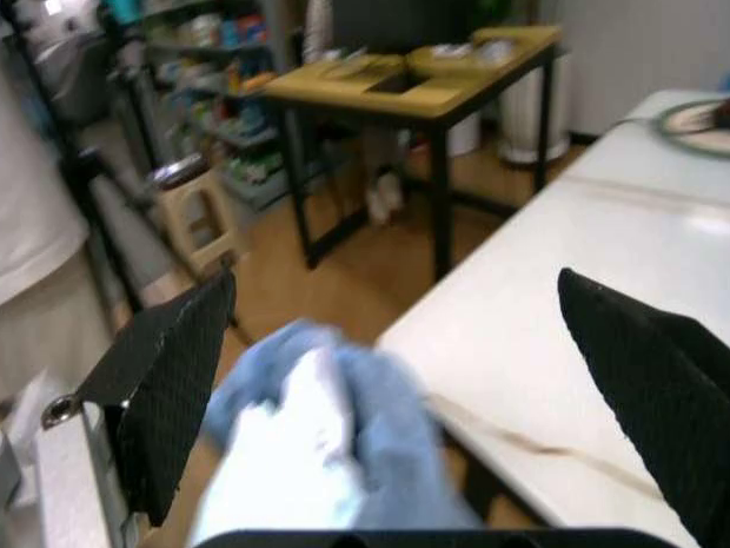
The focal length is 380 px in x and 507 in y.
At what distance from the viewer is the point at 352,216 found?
2250mm

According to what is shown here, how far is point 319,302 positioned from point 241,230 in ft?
3.211

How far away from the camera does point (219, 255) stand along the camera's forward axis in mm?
2233

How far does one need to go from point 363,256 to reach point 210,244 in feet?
2.927

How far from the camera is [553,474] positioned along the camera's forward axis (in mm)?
309

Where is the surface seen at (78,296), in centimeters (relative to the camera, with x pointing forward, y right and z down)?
(66.1, -51.3, 3.0)

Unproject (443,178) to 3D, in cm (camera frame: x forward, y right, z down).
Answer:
(117.5, 24.1, -22.1)

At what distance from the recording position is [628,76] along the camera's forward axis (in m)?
2.174

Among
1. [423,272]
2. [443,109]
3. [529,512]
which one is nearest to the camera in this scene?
[529,512]

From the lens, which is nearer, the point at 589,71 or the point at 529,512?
the point at 529,512

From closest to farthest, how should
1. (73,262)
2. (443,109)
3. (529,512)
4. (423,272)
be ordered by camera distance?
(529,512)
(73,262)
(443,109)
(423,272)

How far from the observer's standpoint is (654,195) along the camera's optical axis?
0.540 metres

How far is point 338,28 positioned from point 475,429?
4.395 ft

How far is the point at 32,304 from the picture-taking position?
23.63 inches

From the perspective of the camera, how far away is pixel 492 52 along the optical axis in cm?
128.7

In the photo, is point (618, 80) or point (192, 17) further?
point (192, 17)

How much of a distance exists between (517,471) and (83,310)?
0.735 metres

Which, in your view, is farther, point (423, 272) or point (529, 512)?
point (423, 272)

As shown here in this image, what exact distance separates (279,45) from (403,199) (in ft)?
4.109

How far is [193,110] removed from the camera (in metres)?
3.309

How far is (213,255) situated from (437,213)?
1.469 m

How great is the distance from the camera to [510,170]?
8.129 feet

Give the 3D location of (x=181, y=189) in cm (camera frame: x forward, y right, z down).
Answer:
(196.5, -96.2, -33.5)
